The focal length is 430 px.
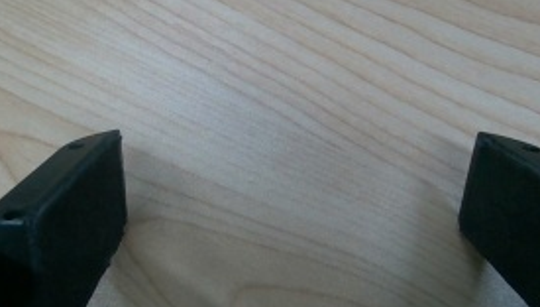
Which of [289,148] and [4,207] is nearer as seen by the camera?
[4,207]

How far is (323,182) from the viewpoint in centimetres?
10.7

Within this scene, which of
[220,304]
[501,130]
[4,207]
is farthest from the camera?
[501,130]

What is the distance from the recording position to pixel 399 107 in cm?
11.7

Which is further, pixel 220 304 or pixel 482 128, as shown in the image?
pixel 482 128

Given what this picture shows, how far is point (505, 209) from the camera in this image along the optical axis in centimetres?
8.0

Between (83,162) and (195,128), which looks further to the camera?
(195,128)

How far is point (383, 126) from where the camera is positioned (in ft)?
0.375

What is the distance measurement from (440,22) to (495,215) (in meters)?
0.071

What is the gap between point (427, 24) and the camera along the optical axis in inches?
5.12

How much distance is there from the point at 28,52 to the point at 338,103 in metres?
0.092

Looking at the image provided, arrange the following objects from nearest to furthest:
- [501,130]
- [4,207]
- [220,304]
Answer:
[4,207] < [220,304] < [501,130]

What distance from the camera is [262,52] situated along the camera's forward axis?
124mm

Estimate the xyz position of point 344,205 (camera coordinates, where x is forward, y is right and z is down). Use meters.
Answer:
(0.105, 0.018, 0.012)

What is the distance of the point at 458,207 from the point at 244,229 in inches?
2.04

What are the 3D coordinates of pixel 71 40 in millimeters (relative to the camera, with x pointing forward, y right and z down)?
(124, -59, -34)

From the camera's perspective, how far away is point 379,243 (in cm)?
10.1

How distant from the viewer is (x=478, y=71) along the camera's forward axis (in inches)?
4.84

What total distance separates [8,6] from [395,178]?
0.417ft

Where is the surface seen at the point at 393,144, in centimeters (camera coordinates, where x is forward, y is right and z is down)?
(11.2, 3.2, -0.2)

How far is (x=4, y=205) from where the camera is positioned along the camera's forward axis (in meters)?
0.060

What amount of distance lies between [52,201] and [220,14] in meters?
0.086

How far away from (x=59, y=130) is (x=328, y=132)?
0.071 meters
